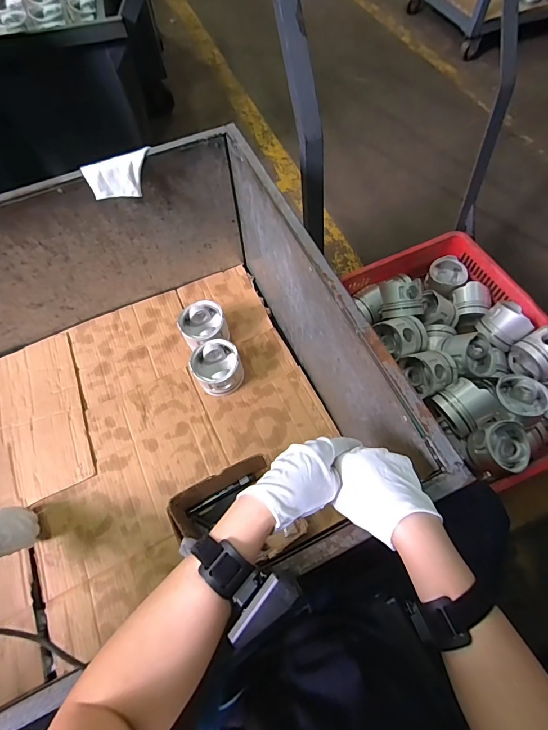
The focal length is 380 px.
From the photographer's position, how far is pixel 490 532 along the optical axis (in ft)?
1.951

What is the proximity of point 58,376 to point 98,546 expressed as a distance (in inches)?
15.72

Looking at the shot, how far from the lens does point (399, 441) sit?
52.5 centimetres

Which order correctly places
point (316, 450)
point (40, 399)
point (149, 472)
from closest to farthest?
point (316, 450) → point (149, 472) → point (40, 399)

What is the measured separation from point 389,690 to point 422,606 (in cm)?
12.2

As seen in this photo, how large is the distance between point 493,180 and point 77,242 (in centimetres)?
165.4

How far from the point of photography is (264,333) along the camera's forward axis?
3.110ft

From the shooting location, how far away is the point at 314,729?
37.9 centimetres

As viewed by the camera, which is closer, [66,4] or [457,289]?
[457,289]

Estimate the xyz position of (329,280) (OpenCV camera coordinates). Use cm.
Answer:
(8.0, -12.3, 54.6)

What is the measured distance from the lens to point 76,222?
0.743 meters

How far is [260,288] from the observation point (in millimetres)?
1008

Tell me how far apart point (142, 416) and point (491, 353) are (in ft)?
2.730

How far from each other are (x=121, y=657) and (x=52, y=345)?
815 mm

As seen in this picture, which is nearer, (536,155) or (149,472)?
(149,472)

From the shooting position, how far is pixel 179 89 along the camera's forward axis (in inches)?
78.80

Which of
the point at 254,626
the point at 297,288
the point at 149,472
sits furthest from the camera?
the point at 149,472

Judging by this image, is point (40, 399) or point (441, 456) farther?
point (40, 399)

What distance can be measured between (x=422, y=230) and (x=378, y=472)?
1.397 metres

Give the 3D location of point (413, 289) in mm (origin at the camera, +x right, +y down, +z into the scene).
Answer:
(355, -195, 970)

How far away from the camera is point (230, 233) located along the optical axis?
3.070 ft

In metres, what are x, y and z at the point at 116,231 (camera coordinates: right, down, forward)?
(-0.330, -0.281, 0.791)

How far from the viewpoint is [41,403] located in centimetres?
88.9
